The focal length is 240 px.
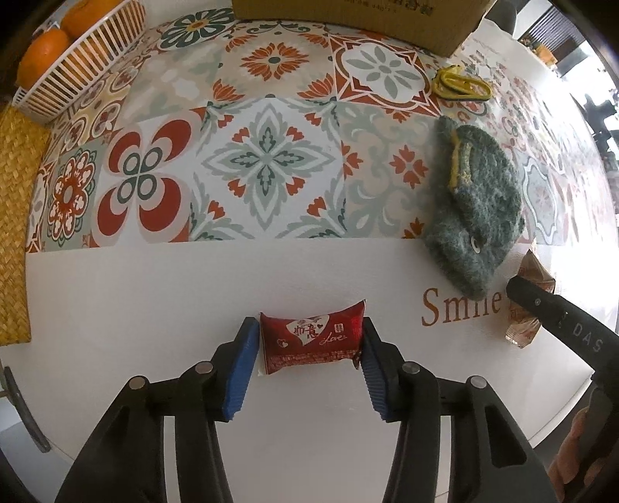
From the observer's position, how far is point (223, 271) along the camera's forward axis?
129mm

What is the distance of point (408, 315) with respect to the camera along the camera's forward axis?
0.441ft

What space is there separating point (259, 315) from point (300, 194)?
7.2 cm

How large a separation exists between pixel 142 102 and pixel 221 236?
15.0 cm

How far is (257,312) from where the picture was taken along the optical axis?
129 mm

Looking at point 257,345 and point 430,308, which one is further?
point 430,308

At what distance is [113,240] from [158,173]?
0.184 feet

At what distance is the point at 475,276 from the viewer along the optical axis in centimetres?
11.3

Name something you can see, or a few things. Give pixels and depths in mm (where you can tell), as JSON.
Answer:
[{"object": "small red candy packet", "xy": [311, 337], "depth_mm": 109}, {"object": "woven yellow mat", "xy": [15, 228]}]

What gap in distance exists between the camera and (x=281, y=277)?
13.1 cm

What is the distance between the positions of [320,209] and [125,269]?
5.23 inches

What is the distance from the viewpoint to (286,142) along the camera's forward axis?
135 mm

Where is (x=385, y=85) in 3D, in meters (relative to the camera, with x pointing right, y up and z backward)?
(0.063, 0.142, -0.143)

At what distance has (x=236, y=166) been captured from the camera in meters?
0.132

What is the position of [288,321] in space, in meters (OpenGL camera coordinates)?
(-0.009, -0.028, -0.112)

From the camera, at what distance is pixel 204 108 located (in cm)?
13.3
